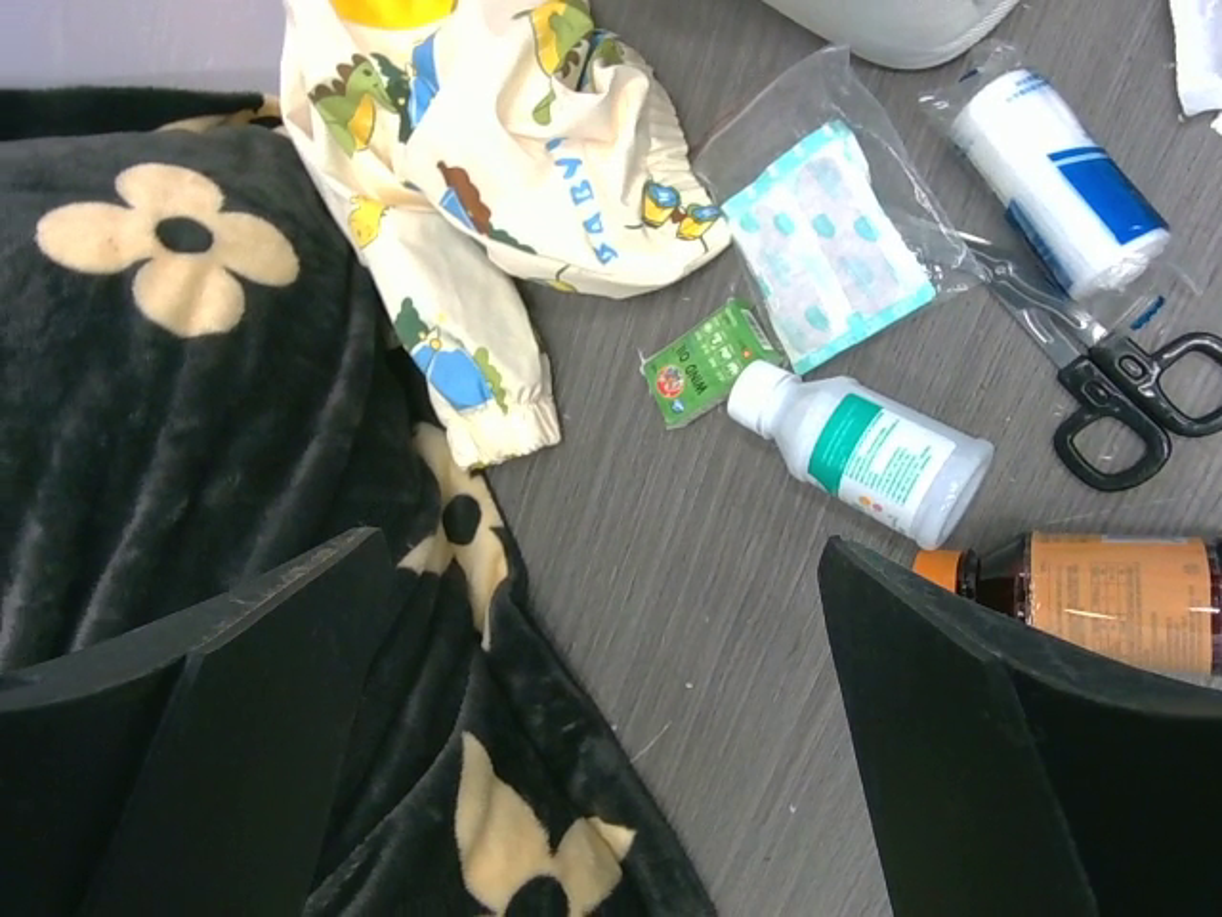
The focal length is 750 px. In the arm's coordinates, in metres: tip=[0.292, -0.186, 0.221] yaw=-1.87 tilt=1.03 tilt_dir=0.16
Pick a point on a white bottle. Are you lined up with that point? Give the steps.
White bottle: at (854, 444)
Going straight down, the gripper lands at: (862, 506)
Error right in the image ≈ -0.001 m
Error up in the image ≈ 0.024 m
Image right, in the arm's axes = (cos(yaw), sin(yaw)) = (cos(-1.87), sin(-1.87)) = (-0.295, -0.956)
Image up, in the arm's axes = (-sin(yaw), cos(yaw)) = (0.956, -0.295)
Move = error right × image right + error up × image up = -0.001 × (-0.295, -0.956) + 0.024 × (0.956, -0.295) = (0.023, -0.006) m
Target = tip + move = (0.292, -0.186) + (0.023, -0.006) = (0.315, -0.192) m
Length of the move = √(0.023² + (-0.006)²) = 0.024 m
Lined up (within 0.02 m)? 0.024 ≥ 0.02, so no
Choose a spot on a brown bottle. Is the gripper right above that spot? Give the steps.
Brown bottle: at (1135, 600)
Going straight down, the gripper lands at: (862, 506)
Error right in the image ≈ 0.086 m
Error up in the image ≈ -0.025 m
Image right, in the arm's axes = (cos(yaw), sin(yaw)) = (cos(-1.87), sin(-1.87)) = (-0.295, -0.956)
Image up, in the arm's axes = (-sin(yaw), cos(yaw)) = (0.956, -0.295)
Move = error right × image right + error up × image up = 0.086 × (-0.295, -0.956) + (-0.025) × (0.956, -0.295) = (-0.049, -0.075) m
Target = tip + move = (0.292, -0.186) + (-0.049, -0.075) = (0.243, -0.261) m
Length of the move = √((-0.049)² + (-0.075)²) = 0.090 m
Lined up (within 0.02 m)? 0.090 ≥ 0.02, so no
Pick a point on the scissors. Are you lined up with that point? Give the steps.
Scissors: at (1114, 381)
Going straight down, the gripper lands at: (862, 506)
Error right in the image ≈ 0.079 m
Error up in the image ≈ 0.047 m
Image right, in the arm's axes = (cos(yaw), sin(yaw)) = (cos(-1.87), sin(-1.87)) = (-0.295, -0.956)
Image up, in the arm's axes = (-sin(yaw), cos(yaw)) = (0.956, -0.295)
Move = error right × image right + error up × image up = 0.079 × (-0.295, -0.956) + 0.047 × (0.956, -0.295) = (0.022, -0.089) m
Target = tip + move = (0.292, -0.186) + (0.022, -0.089) = (0.314, -0.275) m
Length of the move = √(0.022² + (-0.089)²) = 0.092 m
Lined up (within 0.02 m)? 0.092 ≥ 0.02, so no
